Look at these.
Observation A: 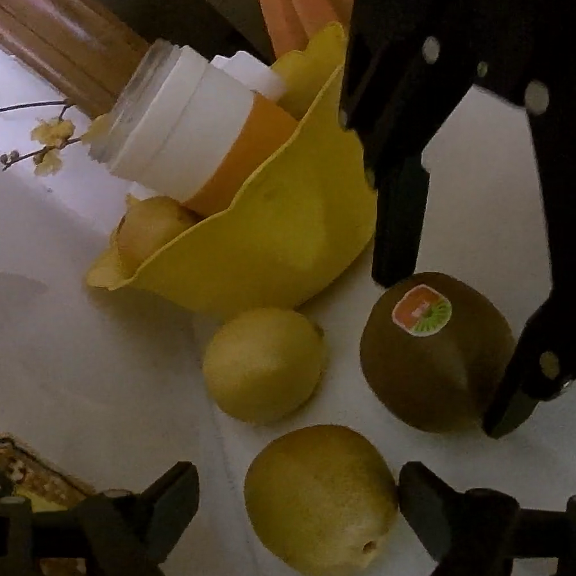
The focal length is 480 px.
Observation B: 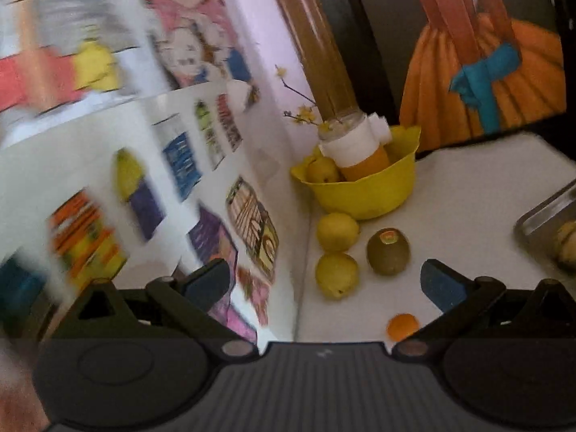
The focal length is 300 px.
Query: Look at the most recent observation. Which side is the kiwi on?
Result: right
